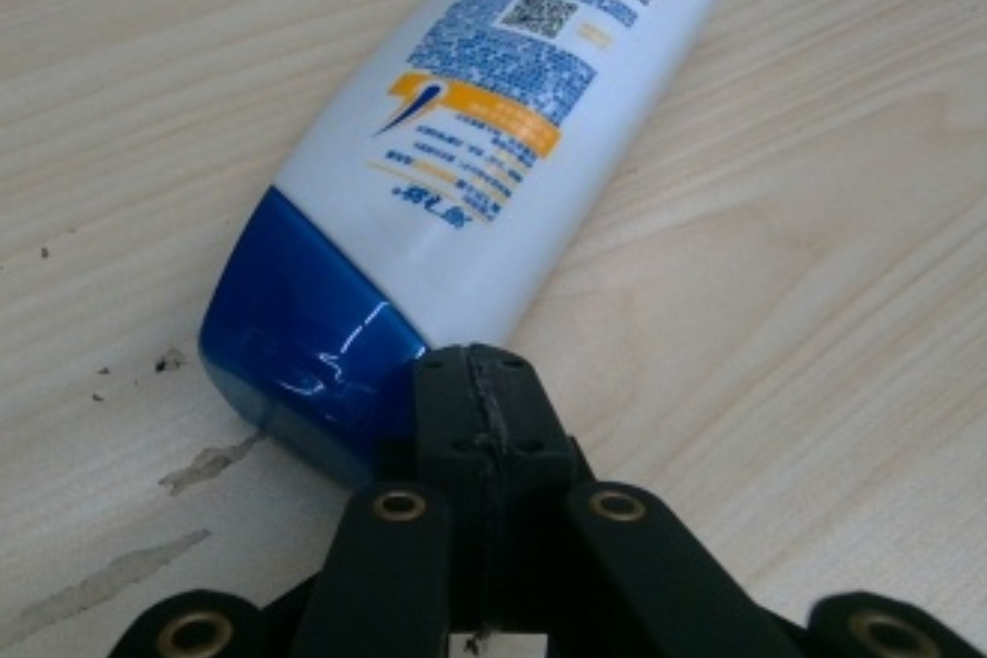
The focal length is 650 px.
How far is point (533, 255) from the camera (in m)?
0.124
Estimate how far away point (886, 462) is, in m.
0.139
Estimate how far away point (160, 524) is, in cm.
12.4
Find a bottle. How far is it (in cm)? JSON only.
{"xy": [444, 180], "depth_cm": 11.6}
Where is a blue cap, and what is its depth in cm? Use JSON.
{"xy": [309, 348], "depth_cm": 10.8}
